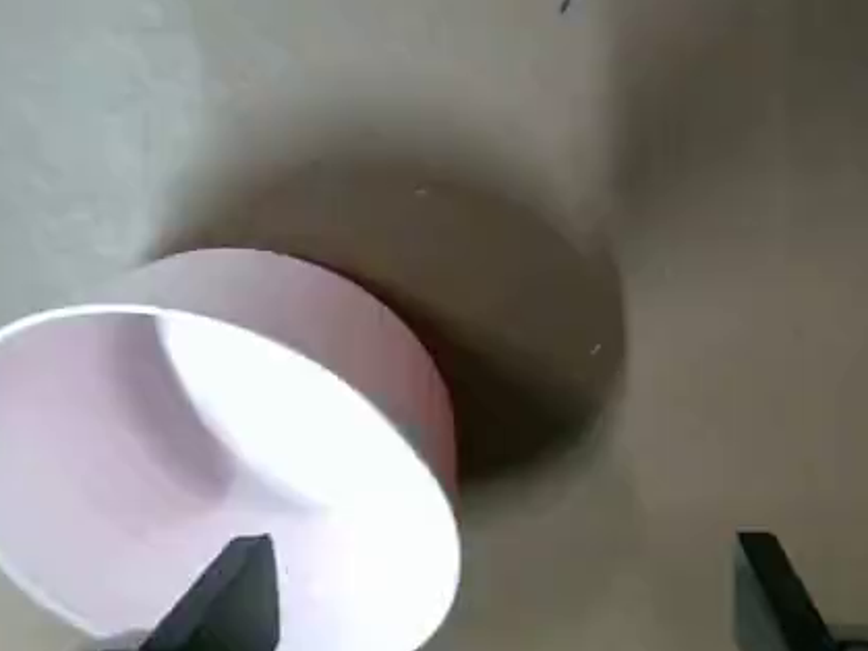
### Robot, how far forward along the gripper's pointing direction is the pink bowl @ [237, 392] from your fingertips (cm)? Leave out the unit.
7.1

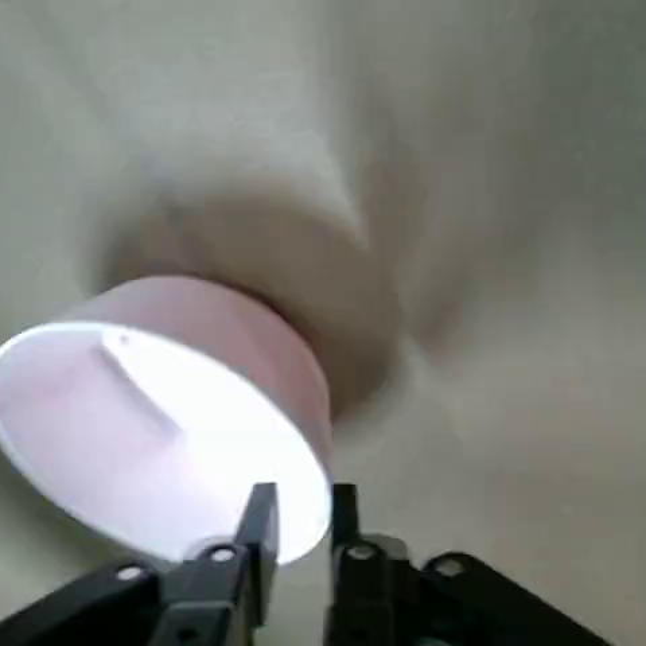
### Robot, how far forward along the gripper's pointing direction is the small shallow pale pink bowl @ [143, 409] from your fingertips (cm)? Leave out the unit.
6.6

